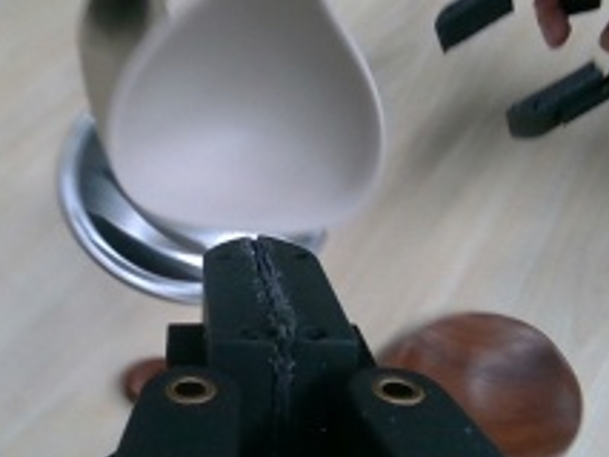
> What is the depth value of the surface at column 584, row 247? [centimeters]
38.8 cm.
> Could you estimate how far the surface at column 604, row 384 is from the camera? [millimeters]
340 mm.
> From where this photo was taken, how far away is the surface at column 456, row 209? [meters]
0.377 m.
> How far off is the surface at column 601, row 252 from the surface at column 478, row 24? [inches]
6.0 in.
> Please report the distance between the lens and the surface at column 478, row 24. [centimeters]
34.0 cm.
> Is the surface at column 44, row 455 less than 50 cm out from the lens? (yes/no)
Yes.
